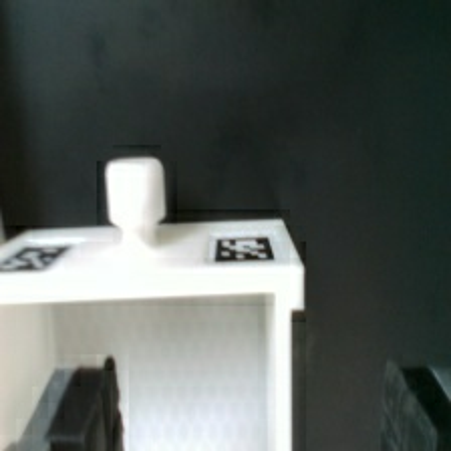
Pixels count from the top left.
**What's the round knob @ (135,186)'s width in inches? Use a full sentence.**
To grasp the round knob @ (135,186), the gripper must open about 0.8 inches.

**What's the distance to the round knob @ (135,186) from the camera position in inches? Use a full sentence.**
The camera is separated from the round knob @ (135,186) by 4.3 inches.

